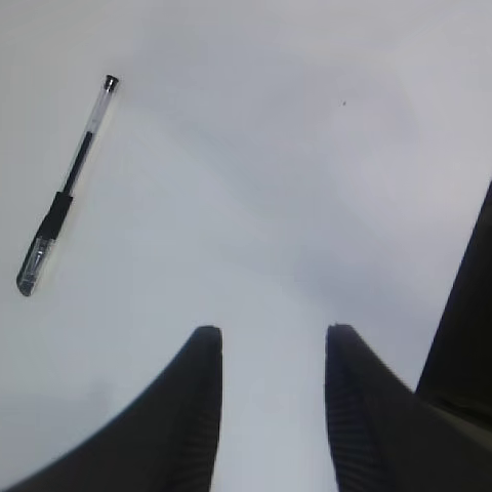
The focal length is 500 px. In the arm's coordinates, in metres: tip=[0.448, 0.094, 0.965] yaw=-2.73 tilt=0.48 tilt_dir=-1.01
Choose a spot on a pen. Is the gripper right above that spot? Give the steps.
Pen: at (51, 224)
Spot straight below the gripper: (292, 313)
Error right in the picture: about -0.153 m
Error up in the picture: about 0.054 m
Picture right, in the arm's axes = (cos(yaw), sin(yaw)) = (cos(-2.73), sin(-2.73)) = (-0.916, -0.400)
Picture up, in the arm's axes = (-sin(yaw), cos(yaw)) = (0.400, -0.916)
Move = error right * picture right + error up * picture up = -0.153 * (-0.916, -0.400) + 0.054 * (0.400, -0.916) = (0.162, 0.012) m
Goal = tip + move = (0.448, 0.094) + (0.162, 0.012) = (0.610, 0.106) m
Length of the move = sqrt(0.162^2 + 0.012^2) = 0.162 m
Lined up (within 0.02 m)? 0.162 >= 0.02, so no
